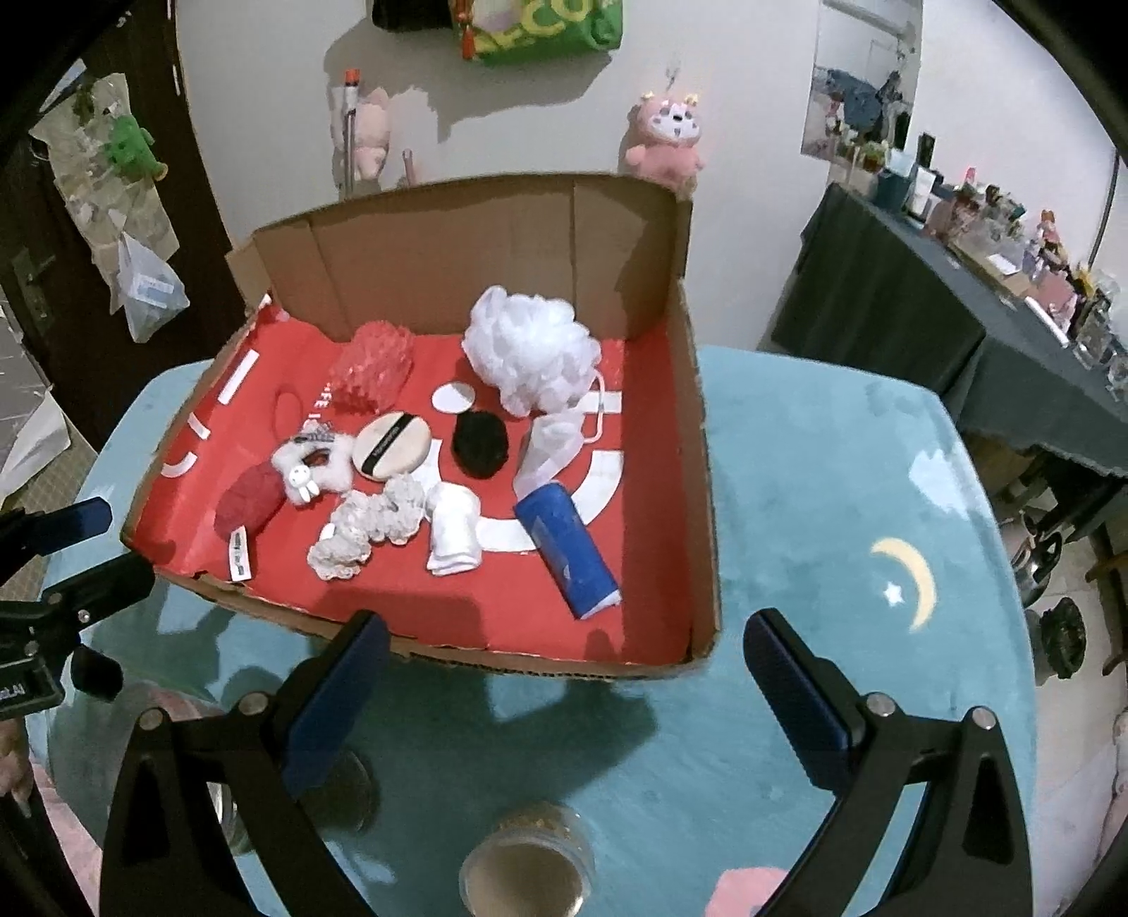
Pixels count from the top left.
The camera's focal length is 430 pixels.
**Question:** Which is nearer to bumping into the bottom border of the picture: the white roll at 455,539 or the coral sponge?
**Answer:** The white roll

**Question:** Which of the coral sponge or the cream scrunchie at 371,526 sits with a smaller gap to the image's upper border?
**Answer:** The coral sponge

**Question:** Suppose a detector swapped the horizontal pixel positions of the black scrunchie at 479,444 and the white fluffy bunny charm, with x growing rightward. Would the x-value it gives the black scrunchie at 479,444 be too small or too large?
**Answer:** Too small

